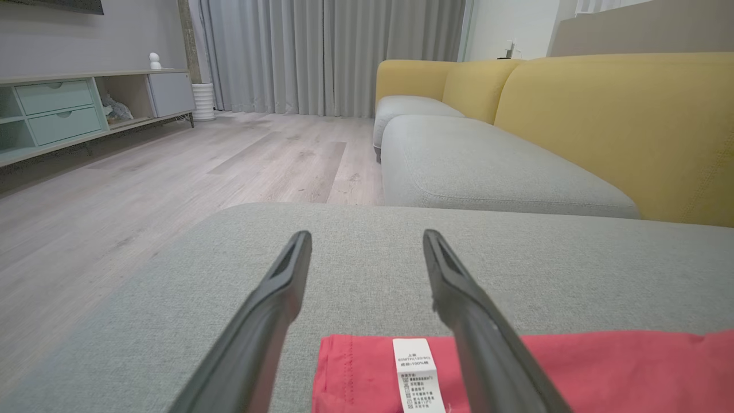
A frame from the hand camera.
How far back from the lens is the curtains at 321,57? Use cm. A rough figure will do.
Depth: 332 centimeters.
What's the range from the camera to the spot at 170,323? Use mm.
Its depth is about 239 millimeters.
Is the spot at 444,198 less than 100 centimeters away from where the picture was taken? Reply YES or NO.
YES
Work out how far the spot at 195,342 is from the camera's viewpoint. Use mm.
Its depth is about 221 millimeters.
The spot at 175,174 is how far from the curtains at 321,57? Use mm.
Close to 2510 millimeters.
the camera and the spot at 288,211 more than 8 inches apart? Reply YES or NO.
YES
